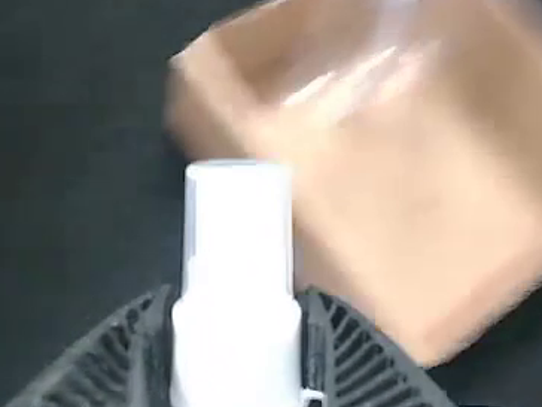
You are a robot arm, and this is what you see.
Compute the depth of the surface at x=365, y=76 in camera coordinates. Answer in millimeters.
320mm
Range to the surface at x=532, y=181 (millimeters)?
316mm
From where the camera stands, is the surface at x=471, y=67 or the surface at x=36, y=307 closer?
the surface at x=36, y=307
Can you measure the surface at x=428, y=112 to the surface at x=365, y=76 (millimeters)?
36mm
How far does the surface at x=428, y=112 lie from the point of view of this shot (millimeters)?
326mm
